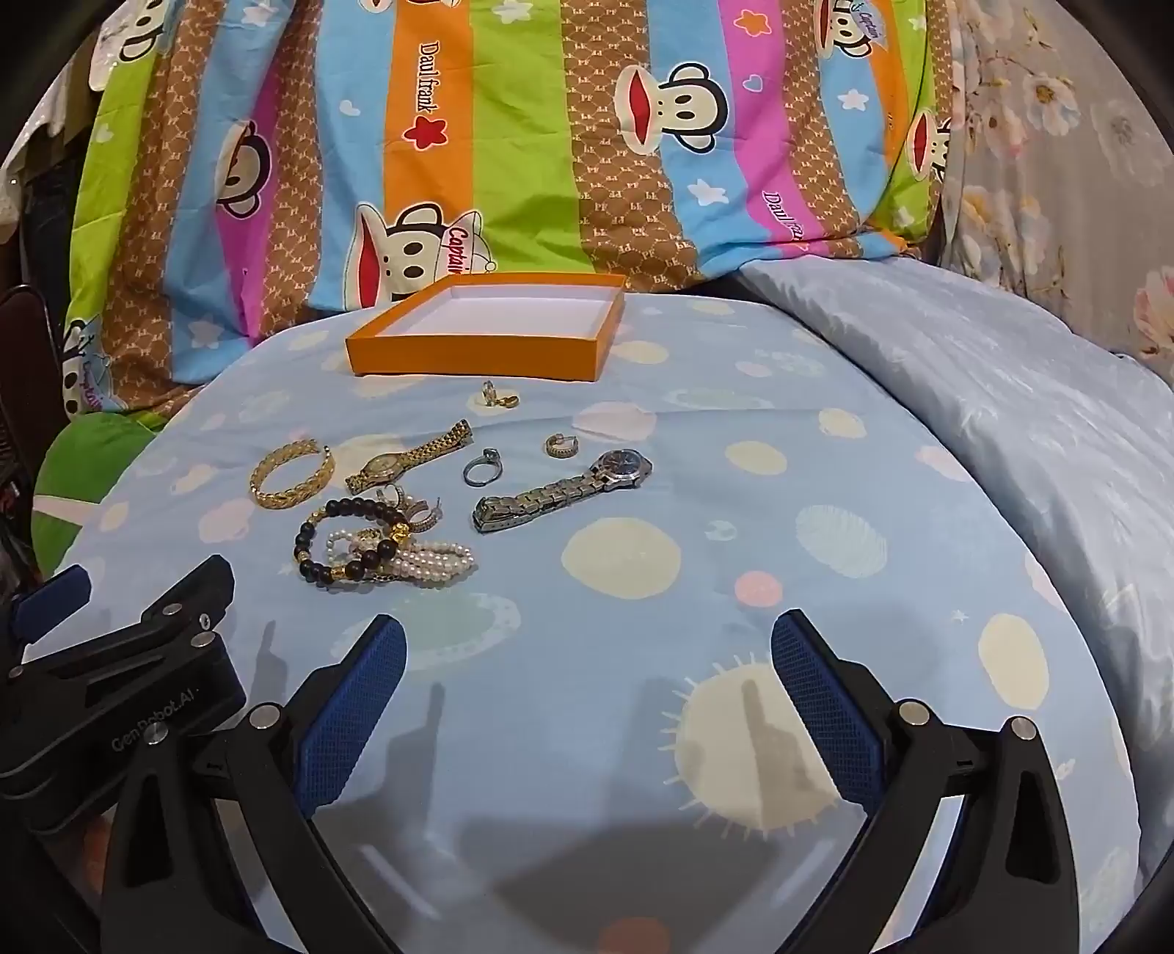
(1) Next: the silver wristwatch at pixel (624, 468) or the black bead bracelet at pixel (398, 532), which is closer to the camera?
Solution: The black bead bracelet.
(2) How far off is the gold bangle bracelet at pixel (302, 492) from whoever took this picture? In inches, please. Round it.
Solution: About 9 in.
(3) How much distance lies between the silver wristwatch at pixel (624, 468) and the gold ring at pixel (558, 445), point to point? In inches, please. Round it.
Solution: About 2 in.
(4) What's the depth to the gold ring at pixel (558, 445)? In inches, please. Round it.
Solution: About 10 in.
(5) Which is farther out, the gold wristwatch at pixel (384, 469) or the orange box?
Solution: The orange box.
